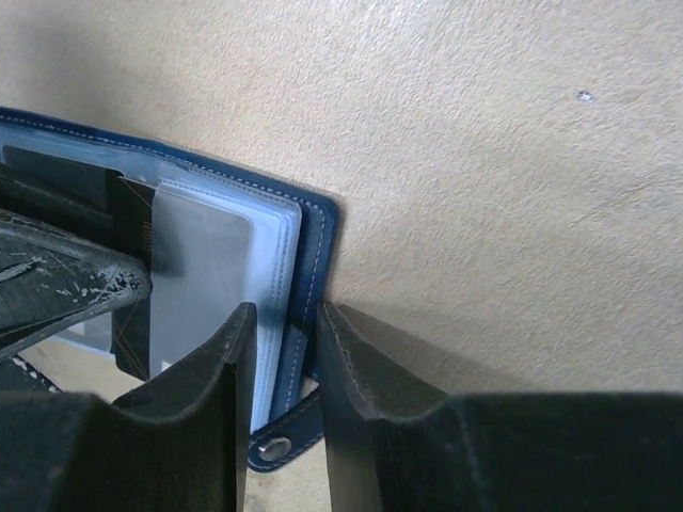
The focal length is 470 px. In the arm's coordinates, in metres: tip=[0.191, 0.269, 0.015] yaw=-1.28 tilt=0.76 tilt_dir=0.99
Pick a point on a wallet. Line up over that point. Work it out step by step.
Wallet: at (234, 234)
Going straight down, the gripper lands at: (287, 310)
Error right in the image ≈ -0.018 m
Error up in the image ≈ 0.023 m
Image right, in the arm's axes = (cos(yaw), sin(yaw)) = (cos(-1.28), sin(-1.28)) = (0.287, -0.958)
Image up, in the arm's axes = (-sin(yaw), cos(yaw)) = (0.958, 0.287)
Move = error right × image right + error up × image up = -0.018 × (0.287, -0.958) + 0.023 × (0.958, 0.287) = (0.017, 0.024) m
Target = tip + move = (0.191, 0.269) + (0.017, 0.024) = (0.208, 0.293) m
Distance to move = √(0.017² + 0.024²) = 0.029 m
Lined up already (within 0.02 m)? 0.029 ≥ 0.02, so no
